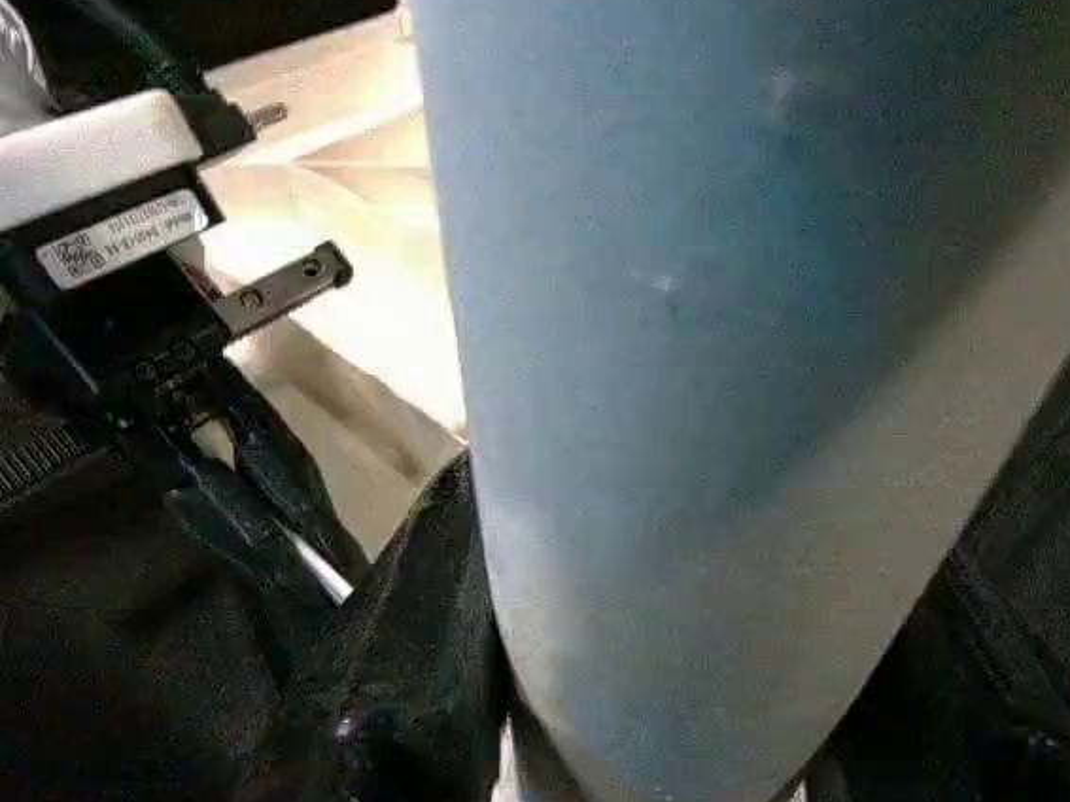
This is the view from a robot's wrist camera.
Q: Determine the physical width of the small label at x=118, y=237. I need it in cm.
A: 1.0 centimeters
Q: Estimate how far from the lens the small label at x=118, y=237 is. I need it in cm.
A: 17.0 centimeters
